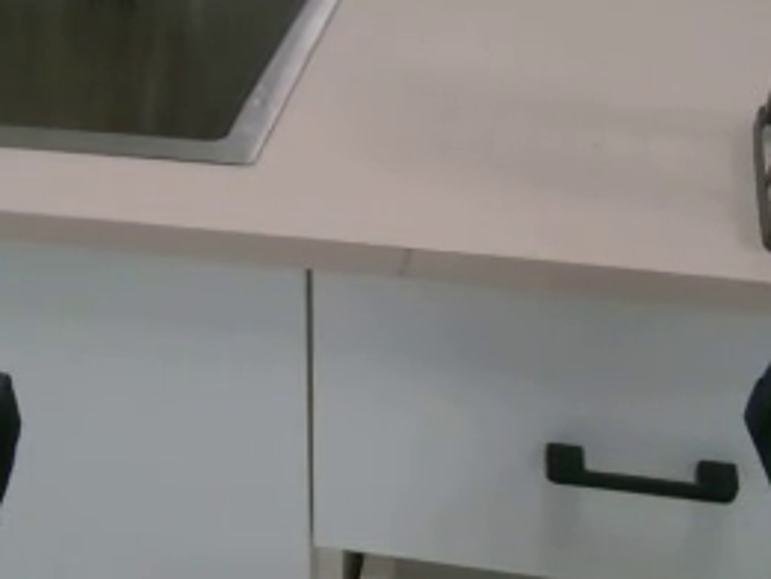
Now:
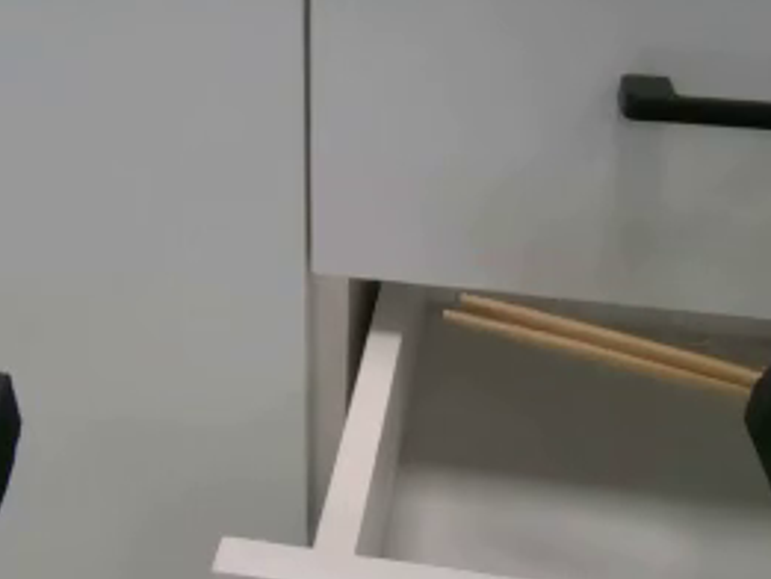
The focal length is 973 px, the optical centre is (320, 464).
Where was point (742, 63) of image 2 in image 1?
[636, 443]
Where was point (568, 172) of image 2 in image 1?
[510, 498]
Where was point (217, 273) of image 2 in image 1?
[239, 542]
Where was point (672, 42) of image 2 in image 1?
[583, 428]
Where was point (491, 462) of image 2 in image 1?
out of view
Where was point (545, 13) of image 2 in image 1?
[488, 406]
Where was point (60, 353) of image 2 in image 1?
out of view
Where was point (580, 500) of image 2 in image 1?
out of view
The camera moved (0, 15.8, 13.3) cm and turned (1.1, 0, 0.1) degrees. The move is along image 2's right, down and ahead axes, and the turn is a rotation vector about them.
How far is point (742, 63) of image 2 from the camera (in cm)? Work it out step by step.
Same point in image 1: (636, 443)
Lens distortion: small
Corrected for the turn = (636, 443) rotated by (-1.1, 0, -0.1) degrees = (636, 461)
Shift in y = 461 − 63 = 398 px
Pixels from centre = 461 − 464 = -3 px
Depth = (focal length × move down − pixels from centre × move ahead) / shift = (973 × 15.8 − (-3) × 13.3) / 398 = (15373.4 − (-39.9)) / 398 = 15413.3 / 398 = 38.7 cm
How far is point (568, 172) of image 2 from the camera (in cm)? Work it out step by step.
Same point in image 1: (510, 498)
Lens distortion: small
Corrected for the turn = (510, 498) rotated by (-1.1, 0, -0.1) degrees = (510, 516)
Shift in y = 516 − 172 = 344 px
Pixels from centre = 516 − 464 = 52 px
Depth = (focal length × move down − pixels from centre × move ahead) / shift = (973 × 15.8 − 52 × 13.3) / 344 = (15373.4 − 691.6) / 344 = 14681.8 / 344 = 42.7 cm
